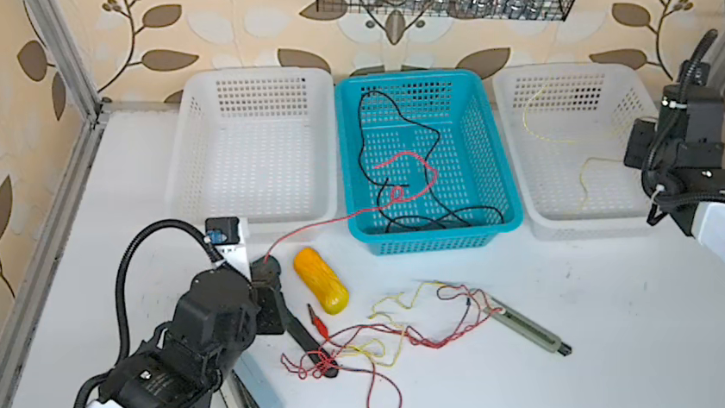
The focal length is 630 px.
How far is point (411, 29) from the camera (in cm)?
112.4
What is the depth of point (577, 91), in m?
1.167
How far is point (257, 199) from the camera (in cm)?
109.4
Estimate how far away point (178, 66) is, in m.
1.187
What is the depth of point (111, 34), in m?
1.137
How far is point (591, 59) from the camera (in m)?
1.181
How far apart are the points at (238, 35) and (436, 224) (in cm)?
48.5
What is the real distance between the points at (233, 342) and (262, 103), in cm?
62.2
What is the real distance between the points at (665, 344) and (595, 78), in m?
0.481
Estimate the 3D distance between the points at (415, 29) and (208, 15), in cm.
36.4
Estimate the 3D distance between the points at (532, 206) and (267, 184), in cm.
45.0
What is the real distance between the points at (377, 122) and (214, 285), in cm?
63.9
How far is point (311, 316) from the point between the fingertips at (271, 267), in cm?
16.9
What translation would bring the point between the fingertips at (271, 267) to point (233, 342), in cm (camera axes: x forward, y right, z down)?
-18.9, -1.3, 4.4
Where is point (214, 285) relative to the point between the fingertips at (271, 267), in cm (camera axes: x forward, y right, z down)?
-20.5, -2.8, -1.4
